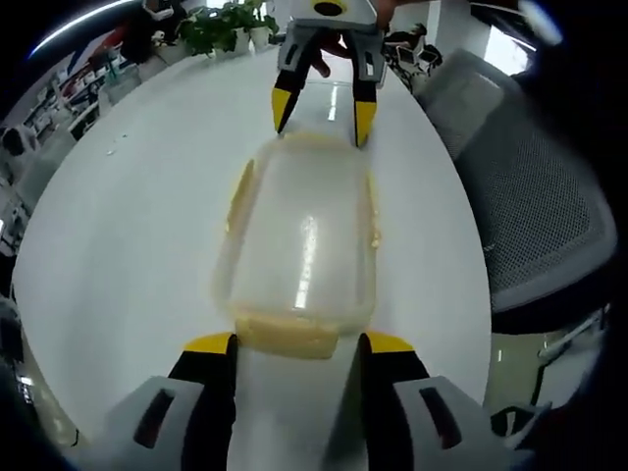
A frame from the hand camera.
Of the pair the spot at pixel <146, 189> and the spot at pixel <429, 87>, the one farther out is the spot at pixel <429, 87>.
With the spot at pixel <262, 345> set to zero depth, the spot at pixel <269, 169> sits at 3.1 in.
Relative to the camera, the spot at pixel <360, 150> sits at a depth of 8.4 in.
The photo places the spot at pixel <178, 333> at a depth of 4.8 in.
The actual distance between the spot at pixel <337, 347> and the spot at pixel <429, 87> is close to 19.3 in.
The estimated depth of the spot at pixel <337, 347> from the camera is 4.8 in.
